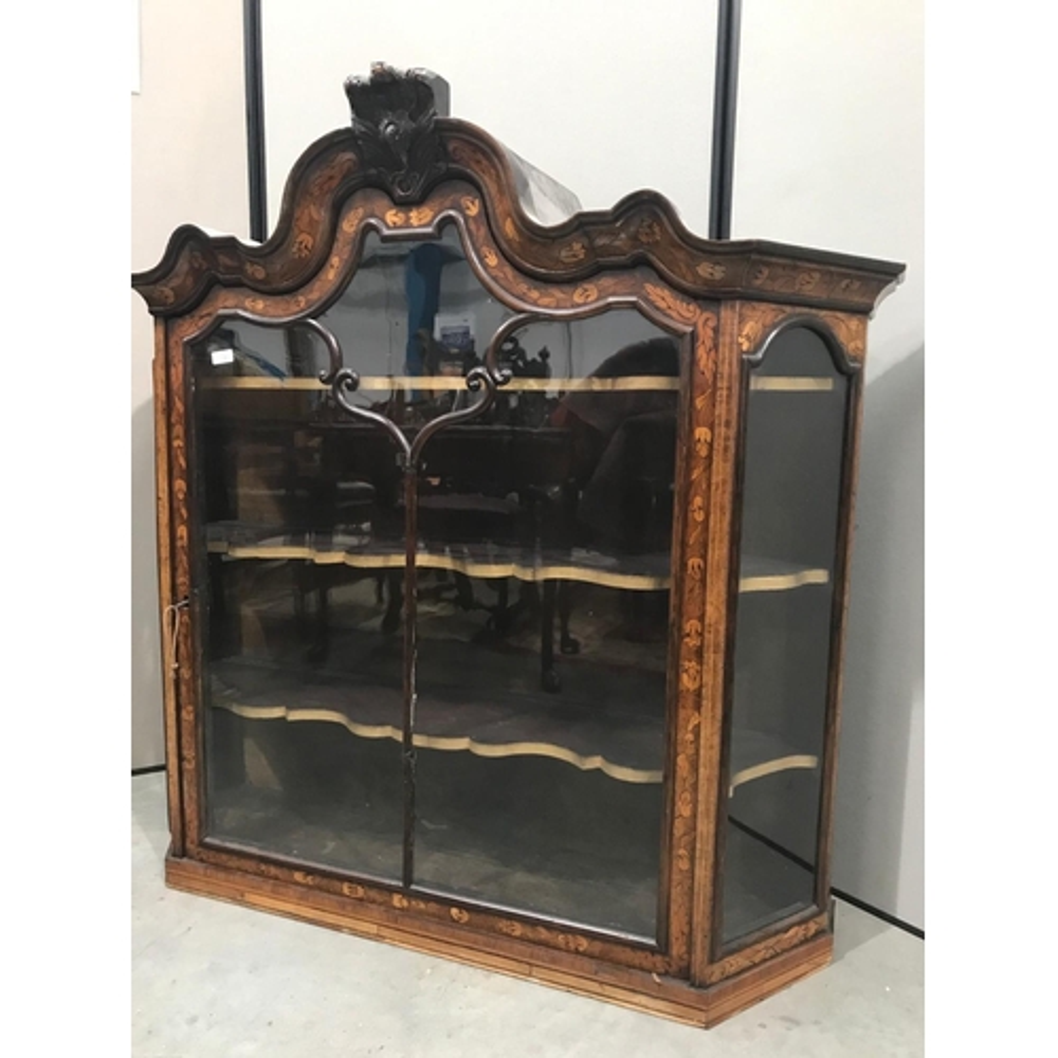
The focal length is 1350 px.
* **longest extent of the carved wooden crest:** 0.21 m
* **the arched glass side panel at 781,633 length estimate:** 0.93 m
* **the wooden cabinet frame span across:** 1.43 m
